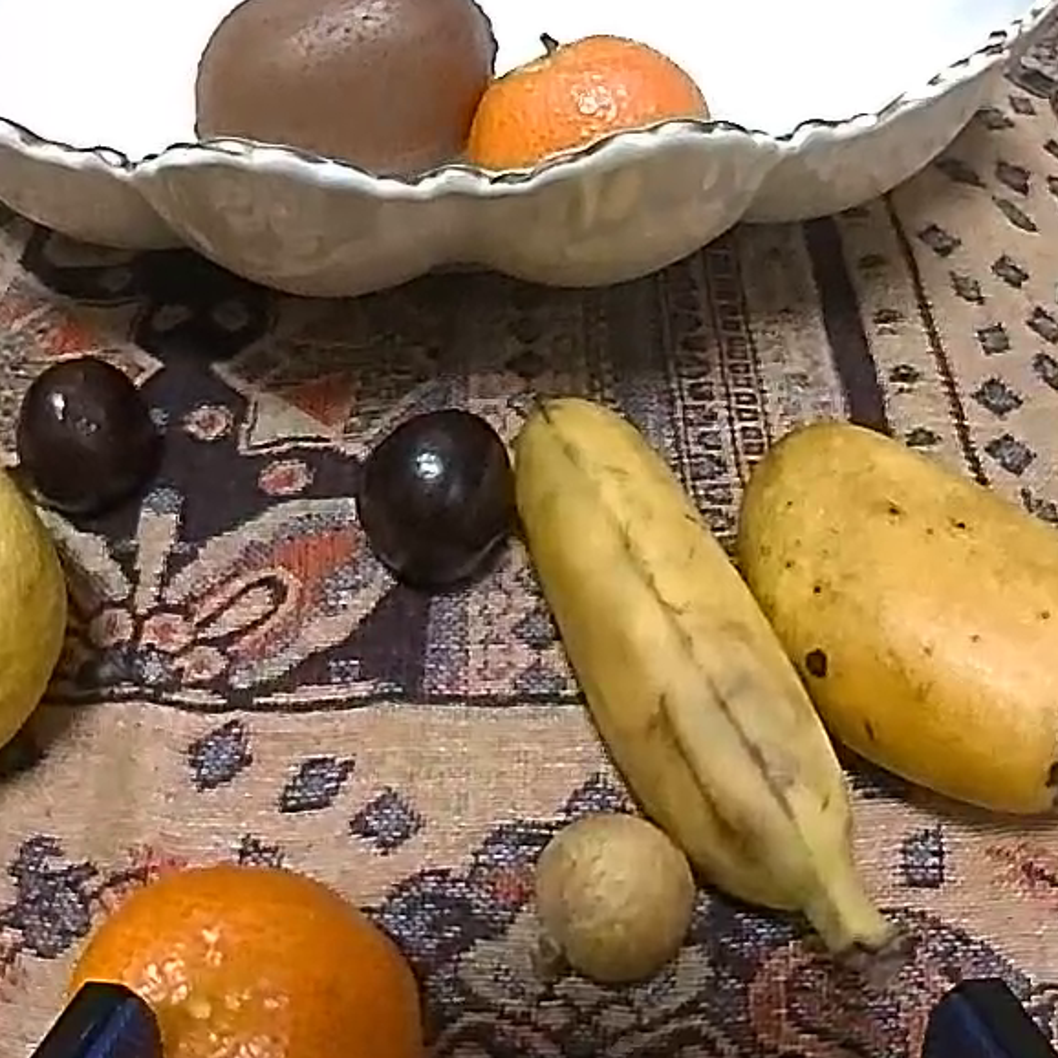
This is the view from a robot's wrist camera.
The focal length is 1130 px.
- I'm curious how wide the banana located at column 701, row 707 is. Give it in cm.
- 2.9 cm.
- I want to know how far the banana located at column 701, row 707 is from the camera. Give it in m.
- 0.153 m.
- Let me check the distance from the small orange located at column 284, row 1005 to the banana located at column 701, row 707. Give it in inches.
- 2.7 in.
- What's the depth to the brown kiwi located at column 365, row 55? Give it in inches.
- 7.5 in.
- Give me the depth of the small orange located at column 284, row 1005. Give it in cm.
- 12.6 cm.
